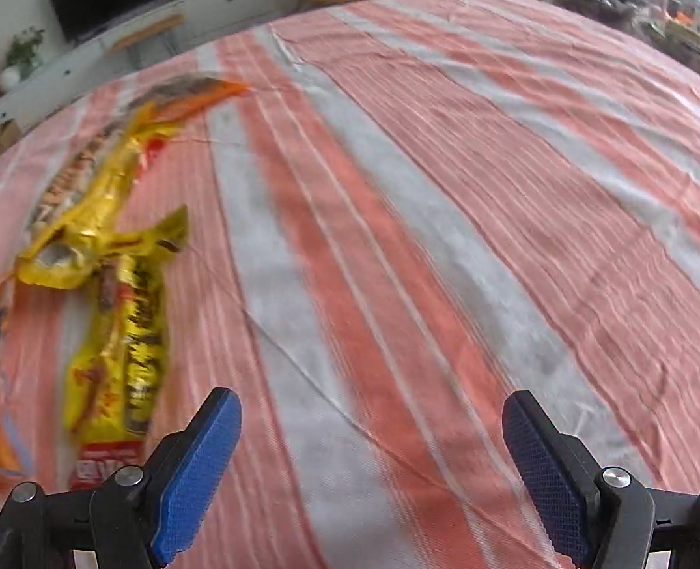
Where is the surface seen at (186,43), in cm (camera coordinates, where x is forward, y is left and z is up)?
(214.5, 108.0, 157.0)

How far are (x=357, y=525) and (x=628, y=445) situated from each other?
0.100 m

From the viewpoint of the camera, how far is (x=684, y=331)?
0.133 metres

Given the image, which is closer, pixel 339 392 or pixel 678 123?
pixel 339 392

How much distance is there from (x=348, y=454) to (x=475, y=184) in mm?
153

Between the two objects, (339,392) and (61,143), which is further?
(61,143)

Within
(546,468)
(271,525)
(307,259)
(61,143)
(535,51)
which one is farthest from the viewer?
(61,143)

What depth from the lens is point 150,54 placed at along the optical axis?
2.084m

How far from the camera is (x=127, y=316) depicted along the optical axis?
0.166 metres

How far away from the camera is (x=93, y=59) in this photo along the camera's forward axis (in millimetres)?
1931

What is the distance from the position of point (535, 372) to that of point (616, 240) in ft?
0.295

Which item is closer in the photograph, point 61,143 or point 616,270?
point 616,270

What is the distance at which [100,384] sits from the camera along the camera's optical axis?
143 millimetres

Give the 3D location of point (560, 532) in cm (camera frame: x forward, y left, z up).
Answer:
(6.6, -4.4, -5.3)

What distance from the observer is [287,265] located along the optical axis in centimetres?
18.9

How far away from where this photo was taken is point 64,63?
1852 mm

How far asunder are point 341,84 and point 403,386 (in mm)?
265

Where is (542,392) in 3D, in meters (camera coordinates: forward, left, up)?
(0.132, -0.070, -0.040)

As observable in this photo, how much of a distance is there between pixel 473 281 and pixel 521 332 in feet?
0.102

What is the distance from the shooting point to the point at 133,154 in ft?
0.812

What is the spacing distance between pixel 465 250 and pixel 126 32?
2787 mm

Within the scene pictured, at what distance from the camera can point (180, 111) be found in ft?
1.034

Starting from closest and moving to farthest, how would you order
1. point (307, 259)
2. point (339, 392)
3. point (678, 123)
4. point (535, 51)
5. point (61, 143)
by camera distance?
1. point (339, 392)
2. point (307, 259)
3. point (678, 123)
4. point (535, 51)
5. point (61, 143)
